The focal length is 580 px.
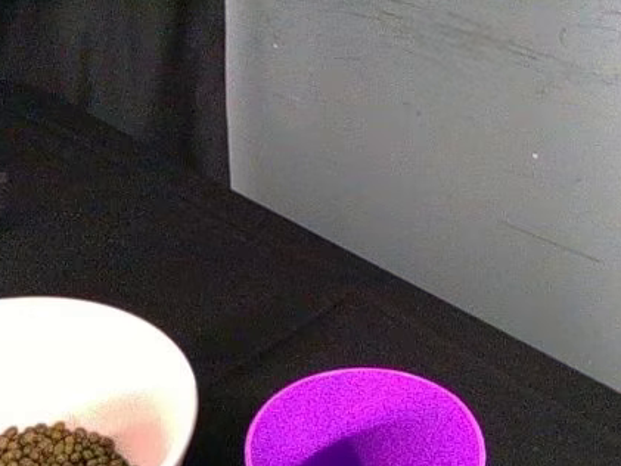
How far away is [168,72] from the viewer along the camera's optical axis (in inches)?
33.45

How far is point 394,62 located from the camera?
2.439 ft

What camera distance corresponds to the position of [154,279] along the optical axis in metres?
0.421

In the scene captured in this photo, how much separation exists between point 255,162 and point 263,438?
0.842m

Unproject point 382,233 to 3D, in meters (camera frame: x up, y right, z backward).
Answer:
(-0.002, 0.104, -0.835)

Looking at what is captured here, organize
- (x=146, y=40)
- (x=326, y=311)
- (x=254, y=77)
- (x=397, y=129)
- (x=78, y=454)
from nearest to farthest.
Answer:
(x=78, y=454) → (x=326, y=311) → (x=397, y=129) → (x=146, y=40) → (x=254, y=77)

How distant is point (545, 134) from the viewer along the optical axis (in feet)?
2.128

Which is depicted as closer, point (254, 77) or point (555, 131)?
point (555, 131)

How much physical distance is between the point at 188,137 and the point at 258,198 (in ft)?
0.557

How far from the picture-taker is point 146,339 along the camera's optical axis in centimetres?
25.0

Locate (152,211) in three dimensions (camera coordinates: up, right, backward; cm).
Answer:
(1.8, -13.6, -50.5)

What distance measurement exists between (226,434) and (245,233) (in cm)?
21.4

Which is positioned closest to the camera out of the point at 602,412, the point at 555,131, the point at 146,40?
the point at 602,412

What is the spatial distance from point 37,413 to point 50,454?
0.071 feet

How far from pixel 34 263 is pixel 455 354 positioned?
1.002 feet

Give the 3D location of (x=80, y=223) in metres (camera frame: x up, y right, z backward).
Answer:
(0.007, -0.187, -0.475)

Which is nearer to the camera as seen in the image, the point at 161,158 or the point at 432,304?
the point at 432,304

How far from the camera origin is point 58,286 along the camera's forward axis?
1.323ft

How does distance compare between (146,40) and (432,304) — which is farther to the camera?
(146,40)

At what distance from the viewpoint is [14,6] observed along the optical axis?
0.785 meters

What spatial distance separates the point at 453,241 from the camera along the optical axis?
2.501 feet

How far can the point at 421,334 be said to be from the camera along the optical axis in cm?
39.7

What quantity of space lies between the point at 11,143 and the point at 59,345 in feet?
1.324
